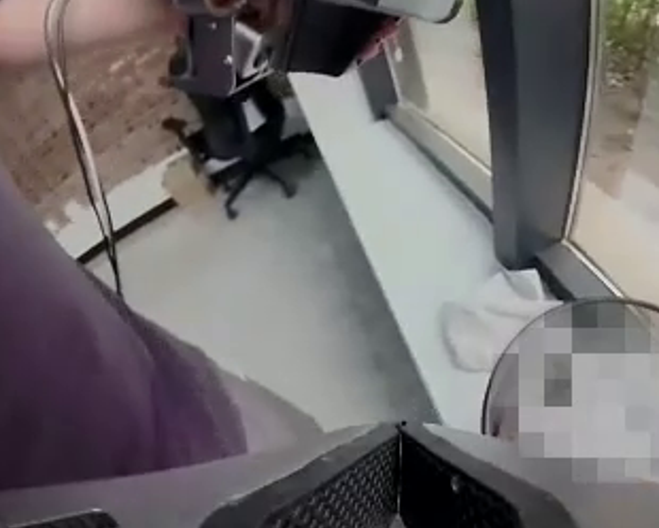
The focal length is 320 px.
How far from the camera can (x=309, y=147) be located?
186.7cm

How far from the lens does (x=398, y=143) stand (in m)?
0.936

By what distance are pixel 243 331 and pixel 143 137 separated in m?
1.511

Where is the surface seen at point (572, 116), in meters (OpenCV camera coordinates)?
(0.316, -0.204, 0.329)

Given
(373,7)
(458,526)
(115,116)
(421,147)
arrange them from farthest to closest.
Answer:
(115,116)
(421,147)
(373,7)
(458,526)

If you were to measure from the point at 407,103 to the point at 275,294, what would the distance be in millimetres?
853

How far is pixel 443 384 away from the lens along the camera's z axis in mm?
444

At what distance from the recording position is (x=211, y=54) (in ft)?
0.556

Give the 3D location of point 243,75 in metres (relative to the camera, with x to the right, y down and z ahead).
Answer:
(-0.055, -0.113, 0.181)

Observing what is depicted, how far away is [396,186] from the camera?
2.614 ft

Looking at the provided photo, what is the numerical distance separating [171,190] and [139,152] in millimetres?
431

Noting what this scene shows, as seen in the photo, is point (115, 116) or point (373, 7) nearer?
point (373, 7)

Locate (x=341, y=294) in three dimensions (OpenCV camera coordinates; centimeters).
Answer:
(3.9, 10.8, 112.3)

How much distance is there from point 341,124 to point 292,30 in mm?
1013

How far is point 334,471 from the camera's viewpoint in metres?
0.077

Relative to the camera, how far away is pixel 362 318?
1034 millimetres

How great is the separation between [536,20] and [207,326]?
4.439 ft

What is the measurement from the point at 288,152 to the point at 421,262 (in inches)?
57.20

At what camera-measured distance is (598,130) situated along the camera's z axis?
0.343 metres

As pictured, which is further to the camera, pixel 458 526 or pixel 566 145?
pixel 566 145

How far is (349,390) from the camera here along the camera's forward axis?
2.963 feet

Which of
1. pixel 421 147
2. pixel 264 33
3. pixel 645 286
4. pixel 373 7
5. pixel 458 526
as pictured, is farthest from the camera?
pixel 421 147

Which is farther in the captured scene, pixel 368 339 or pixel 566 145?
pixel 368 339
